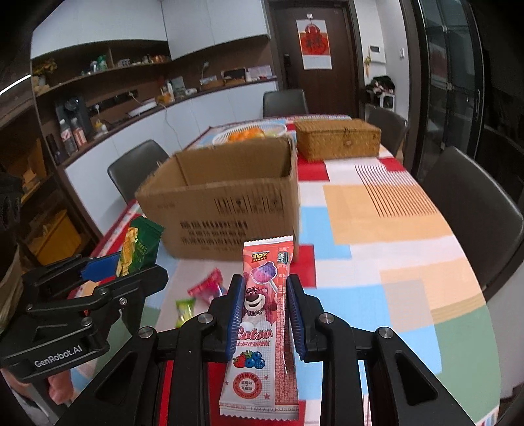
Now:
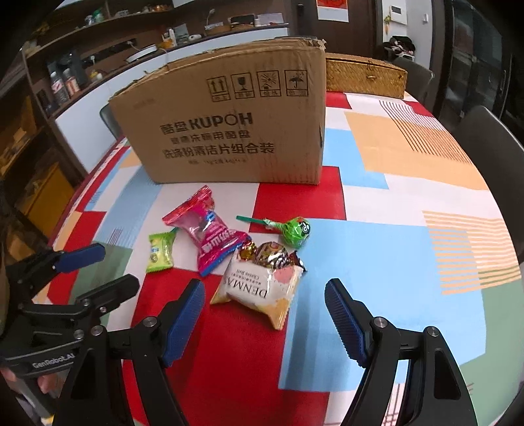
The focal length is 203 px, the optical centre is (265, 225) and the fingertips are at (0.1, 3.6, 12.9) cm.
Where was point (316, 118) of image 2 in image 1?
[290, 224]
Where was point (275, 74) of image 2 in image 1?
[260, 198]
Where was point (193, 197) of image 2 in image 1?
[208, 276]
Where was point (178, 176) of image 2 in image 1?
[193, 255]
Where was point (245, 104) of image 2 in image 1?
[241, 216]
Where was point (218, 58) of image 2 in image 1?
[221, 187]
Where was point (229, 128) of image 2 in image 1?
[231, 229]
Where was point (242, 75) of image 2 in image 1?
[238, 198]
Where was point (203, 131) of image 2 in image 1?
[213, 229]
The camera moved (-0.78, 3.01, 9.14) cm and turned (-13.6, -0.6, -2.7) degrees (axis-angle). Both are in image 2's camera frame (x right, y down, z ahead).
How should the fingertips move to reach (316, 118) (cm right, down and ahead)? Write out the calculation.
Same point in image 1: (290, 224)
Lens distortion: too large to triangulate
Estimated depth ≈ 14.6 cm
Right of the camera ≈ 4.3 cm
Down from the camera ≈ -8.9 cm
Offset = (right, down, depth) − fingertips = (4.3, -8.9, 14.6) − (0.1, 3.6, 12.9) = (4.2, -12.5, 1.7) cm
Would the fingertips close on that exact spot? no
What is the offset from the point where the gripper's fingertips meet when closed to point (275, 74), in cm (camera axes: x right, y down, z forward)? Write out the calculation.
Same point in image 1: (260, 198)
Lens distortion: too large to triangulate
Estimated depth ≈ 11.9 cm
Right of the camera ≈ 0.8 cm
Down from the camera ≈ -11.2 cm
Offset = (right, down, depth) − fingertips = (0.8, -11.2, 11.9) − (0.1, 3.6, 12.9) = (0.7, -14.8, -1.0) cm
Would the fingertips close on that exact spot? no
